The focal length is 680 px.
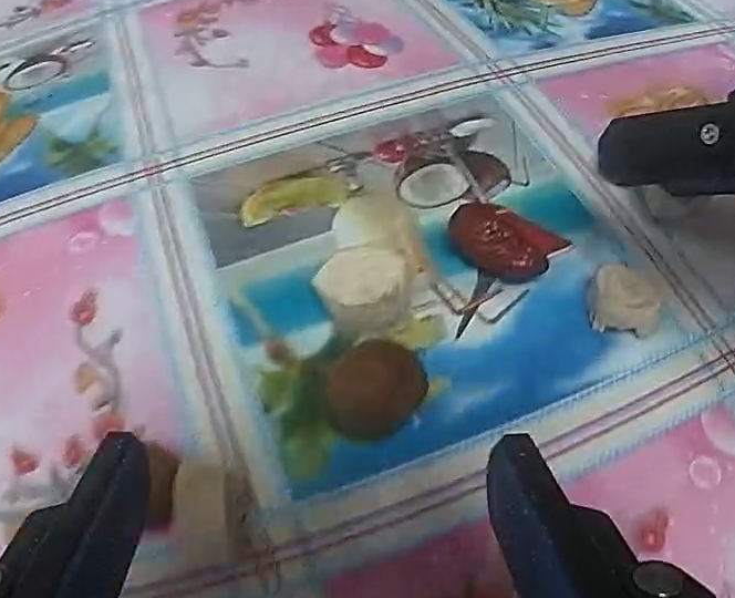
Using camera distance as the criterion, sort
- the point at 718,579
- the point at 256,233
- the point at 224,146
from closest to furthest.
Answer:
the point at 718,579 → the point at 256,233 → the point at 224,146

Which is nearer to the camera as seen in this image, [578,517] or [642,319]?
[578,517]

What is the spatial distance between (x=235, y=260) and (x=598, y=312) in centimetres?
11.3

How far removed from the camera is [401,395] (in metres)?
0.183

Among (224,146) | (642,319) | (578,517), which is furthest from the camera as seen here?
(224,146)

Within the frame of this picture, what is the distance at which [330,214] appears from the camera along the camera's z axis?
0.737 ft

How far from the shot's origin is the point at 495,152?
0.789ft

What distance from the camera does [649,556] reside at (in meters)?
0.152

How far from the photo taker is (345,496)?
16.6 cm

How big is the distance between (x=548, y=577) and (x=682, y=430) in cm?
10.5

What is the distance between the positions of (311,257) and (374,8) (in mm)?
160

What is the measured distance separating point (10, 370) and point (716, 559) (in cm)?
20.8

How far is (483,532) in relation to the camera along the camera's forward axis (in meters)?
0.159

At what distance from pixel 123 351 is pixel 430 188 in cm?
11.4

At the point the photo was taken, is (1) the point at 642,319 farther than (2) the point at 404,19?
No

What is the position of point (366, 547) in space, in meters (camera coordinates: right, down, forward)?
(0.000, 0.060, 0.157)

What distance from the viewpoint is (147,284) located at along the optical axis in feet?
0.684

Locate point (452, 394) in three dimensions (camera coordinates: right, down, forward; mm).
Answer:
(23, 26, 183)

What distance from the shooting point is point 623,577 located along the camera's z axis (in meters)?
0.080

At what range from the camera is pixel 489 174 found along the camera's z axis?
0.234 m

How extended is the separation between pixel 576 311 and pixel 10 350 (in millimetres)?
175

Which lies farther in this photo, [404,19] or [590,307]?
[404,19]

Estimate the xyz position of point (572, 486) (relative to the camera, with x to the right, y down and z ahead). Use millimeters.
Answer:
(53, 48, 164)
